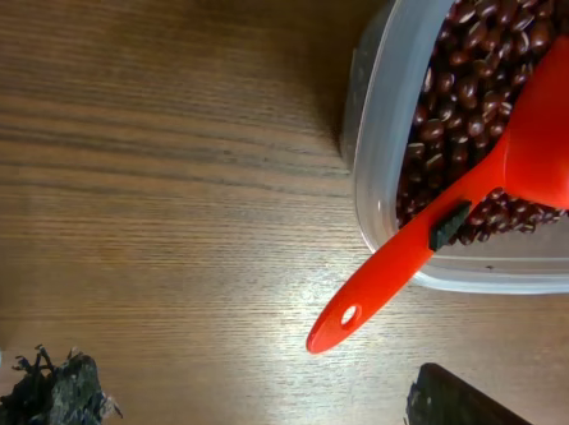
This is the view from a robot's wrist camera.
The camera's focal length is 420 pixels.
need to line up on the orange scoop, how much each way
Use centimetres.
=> Right: 10 cm; up: 4 cm.
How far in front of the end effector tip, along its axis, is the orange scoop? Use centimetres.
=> Approximately 6 cm.
